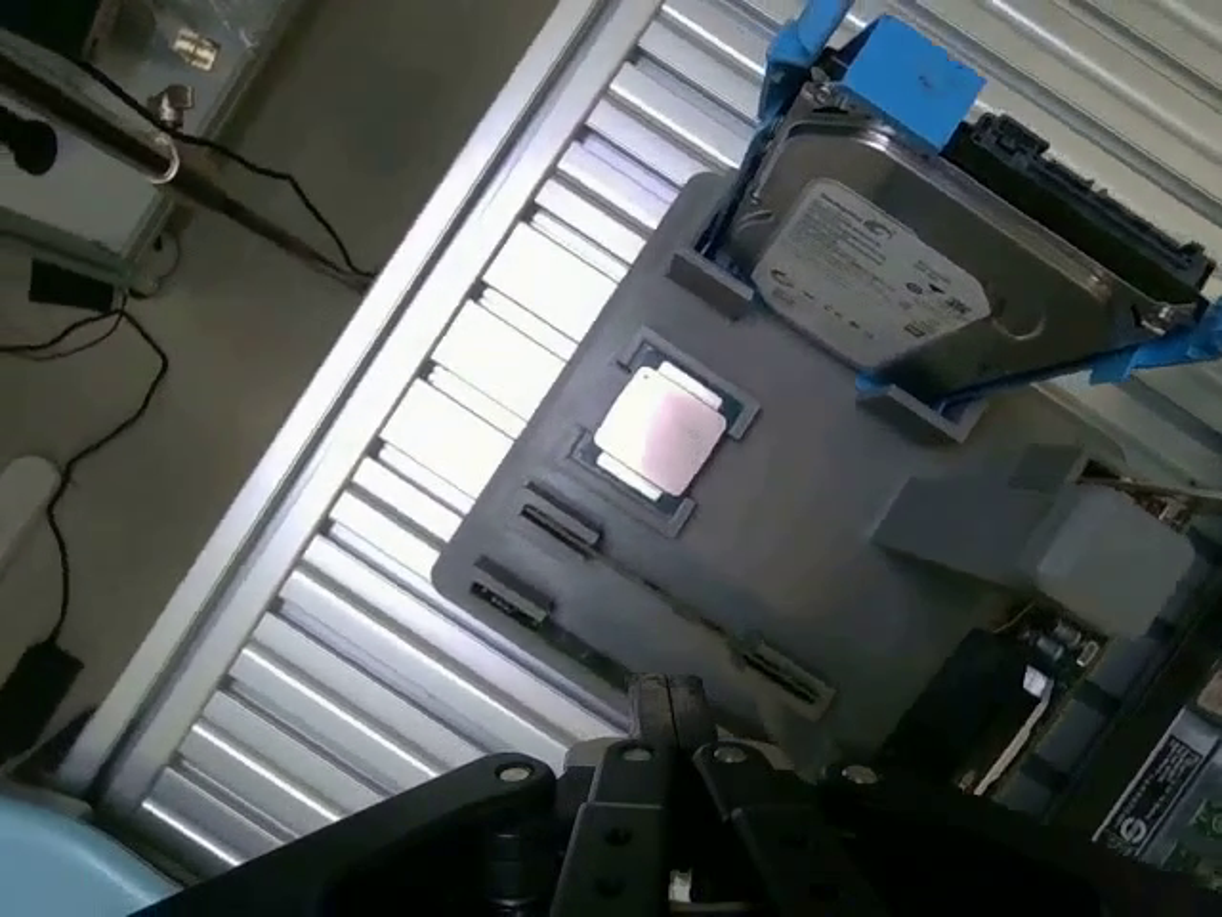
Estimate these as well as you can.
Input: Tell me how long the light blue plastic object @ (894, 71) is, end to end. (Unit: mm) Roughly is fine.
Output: approx. 29 millimetres
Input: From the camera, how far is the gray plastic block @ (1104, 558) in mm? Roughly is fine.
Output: approx. 171 millimetres
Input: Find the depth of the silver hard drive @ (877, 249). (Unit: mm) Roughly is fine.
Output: approx. 204 millimetres
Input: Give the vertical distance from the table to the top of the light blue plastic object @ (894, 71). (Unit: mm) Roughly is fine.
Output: approx. 165 millimetres
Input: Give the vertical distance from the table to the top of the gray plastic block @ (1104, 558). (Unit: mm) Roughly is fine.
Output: approx. 149 millimetres
